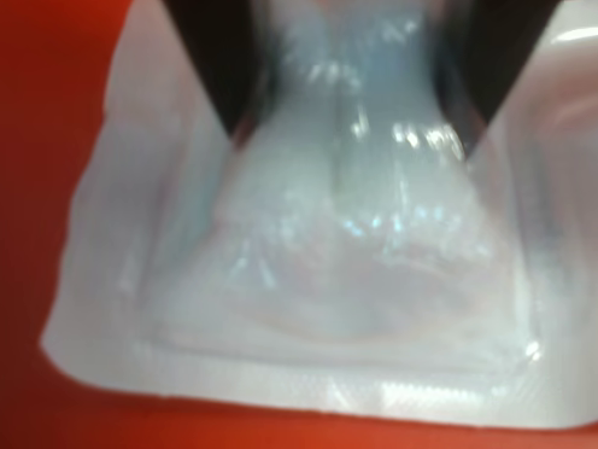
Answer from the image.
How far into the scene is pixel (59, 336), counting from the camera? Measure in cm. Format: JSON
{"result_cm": 9.7}
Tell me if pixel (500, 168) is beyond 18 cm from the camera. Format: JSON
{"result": false}
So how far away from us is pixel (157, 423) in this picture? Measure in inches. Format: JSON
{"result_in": 3.8}
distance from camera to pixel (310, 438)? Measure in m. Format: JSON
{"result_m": 0.095}
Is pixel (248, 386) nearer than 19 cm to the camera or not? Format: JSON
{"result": true}
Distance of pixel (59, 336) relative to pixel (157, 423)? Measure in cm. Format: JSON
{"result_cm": 1.7}
